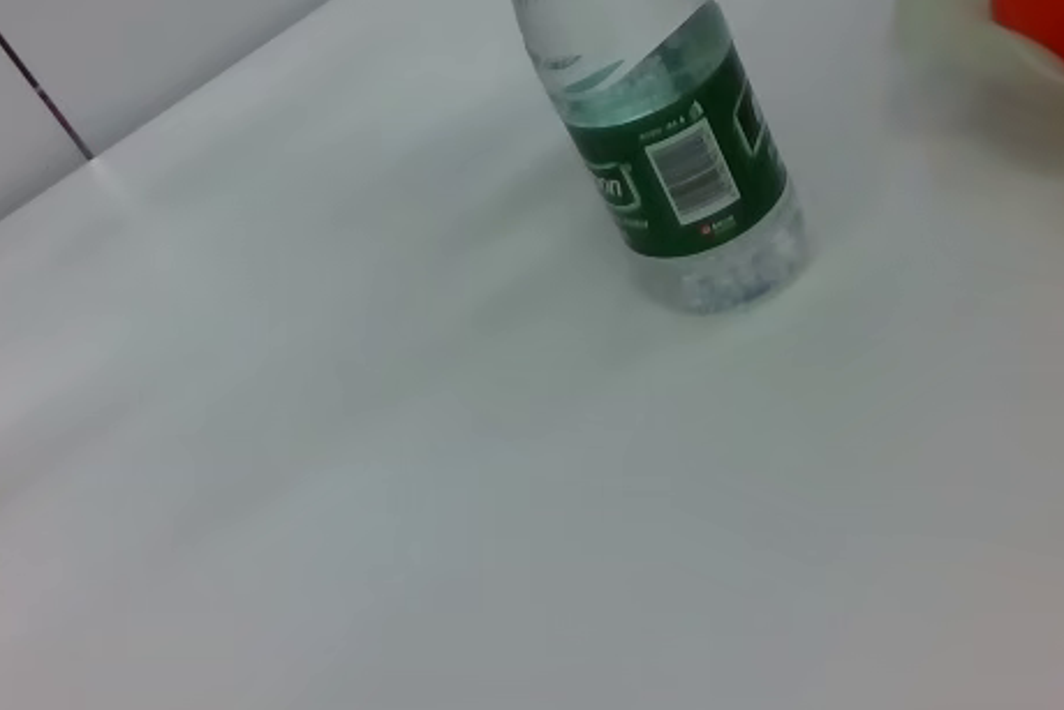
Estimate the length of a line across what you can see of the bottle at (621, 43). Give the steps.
Physical span ≈ 5.8 cm
Edges: (539, 78), (716, 4)
Apparent span = √((716 − 539)² + (78 − 4)²) = 192 px
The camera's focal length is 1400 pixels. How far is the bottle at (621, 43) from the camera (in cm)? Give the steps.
Distance = focal length × physical span / apparent span = 1400 × 5.8 / 192 = 42.3 cm
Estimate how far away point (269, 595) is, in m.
0.457
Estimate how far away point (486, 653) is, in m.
0.394
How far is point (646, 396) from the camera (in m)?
0.453
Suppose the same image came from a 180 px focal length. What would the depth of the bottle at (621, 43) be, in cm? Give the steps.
Distance = focal length × physical span / apparent span = 180 × 5.8 / 192 = 5.4 cm
